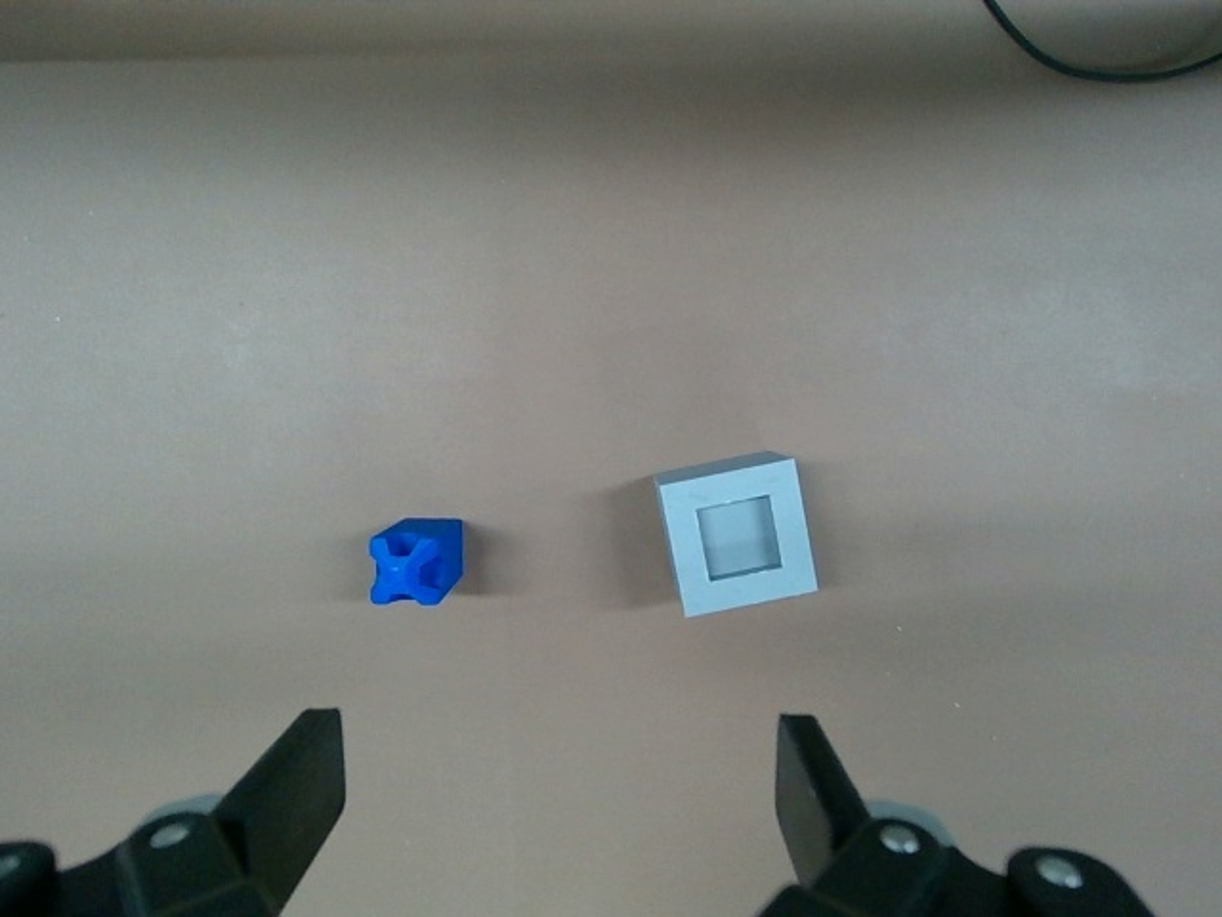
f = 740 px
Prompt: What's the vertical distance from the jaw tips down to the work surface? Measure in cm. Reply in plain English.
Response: The tips are 40.8 cm up.

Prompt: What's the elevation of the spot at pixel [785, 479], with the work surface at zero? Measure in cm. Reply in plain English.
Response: Its height is 7.8 cm.

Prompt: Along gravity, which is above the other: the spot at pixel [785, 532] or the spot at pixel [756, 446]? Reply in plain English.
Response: It's the spot at pixel [785, 532].

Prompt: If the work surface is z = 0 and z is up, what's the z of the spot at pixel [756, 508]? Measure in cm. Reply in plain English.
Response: It's 7.1 cm up.

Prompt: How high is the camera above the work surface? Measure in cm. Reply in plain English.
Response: The camera is at 55.9 cm.

